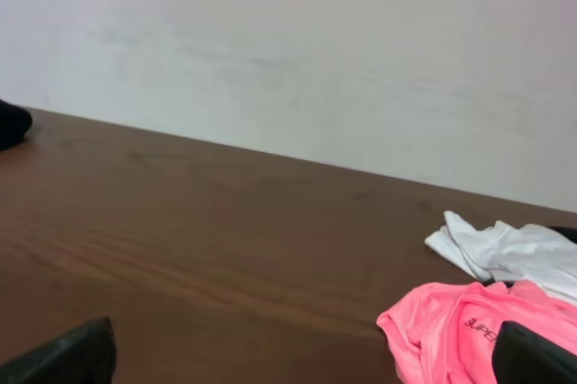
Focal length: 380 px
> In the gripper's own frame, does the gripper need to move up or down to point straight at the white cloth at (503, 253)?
down
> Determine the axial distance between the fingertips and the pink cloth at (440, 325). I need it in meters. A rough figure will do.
approximately 0.16 meters
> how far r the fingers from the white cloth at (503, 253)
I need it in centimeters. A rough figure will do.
approximately 39 centimeters
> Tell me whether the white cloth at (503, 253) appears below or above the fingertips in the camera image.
above
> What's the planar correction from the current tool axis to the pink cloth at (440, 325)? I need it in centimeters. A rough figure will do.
right by 10 centimeters, then down by 13 centimeters
